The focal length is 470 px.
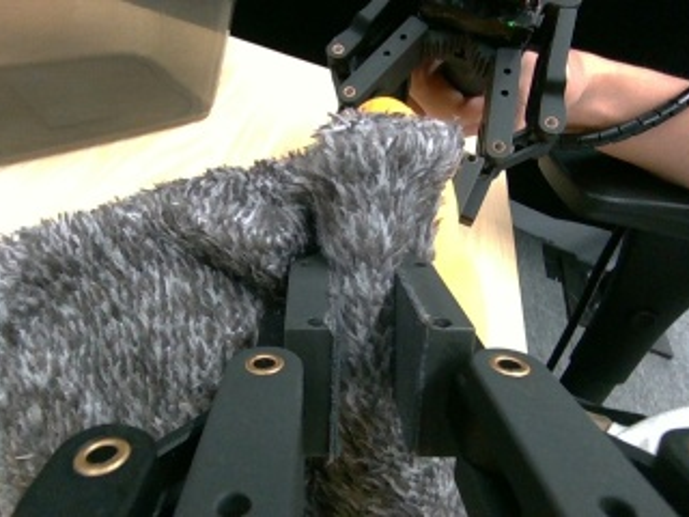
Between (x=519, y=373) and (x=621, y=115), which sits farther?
(x=621, y=115)

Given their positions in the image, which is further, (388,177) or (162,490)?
(388,177)

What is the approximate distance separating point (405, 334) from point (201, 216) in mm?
49

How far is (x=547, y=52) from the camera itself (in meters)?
0.191

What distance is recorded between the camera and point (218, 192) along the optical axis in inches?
4.21

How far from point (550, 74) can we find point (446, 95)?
0.224 ft

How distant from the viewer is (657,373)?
4.153 ft

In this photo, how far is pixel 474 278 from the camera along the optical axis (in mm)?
312

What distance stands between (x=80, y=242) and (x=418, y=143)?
0.242ft

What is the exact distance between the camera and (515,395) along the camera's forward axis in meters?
0.066

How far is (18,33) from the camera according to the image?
228 mm

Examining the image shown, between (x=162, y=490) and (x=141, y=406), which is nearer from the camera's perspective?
(x=162, y=490)

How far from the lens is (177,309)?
0.098 meters

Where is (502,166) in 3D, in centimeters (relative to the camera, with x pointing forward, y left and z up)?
(18.4, -6.1, 3.5)

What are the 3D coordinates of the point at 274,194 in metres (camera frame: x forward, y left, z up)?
(0.105, 0.016, 0.014)

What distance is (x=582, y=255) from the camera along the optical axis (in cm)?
156.6

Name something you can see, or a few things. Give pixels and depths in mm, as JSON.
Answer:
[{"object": "grey fuzzy cloth", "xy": [184, 281], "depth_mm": 100}]

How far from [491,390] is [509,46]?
174 millimetres
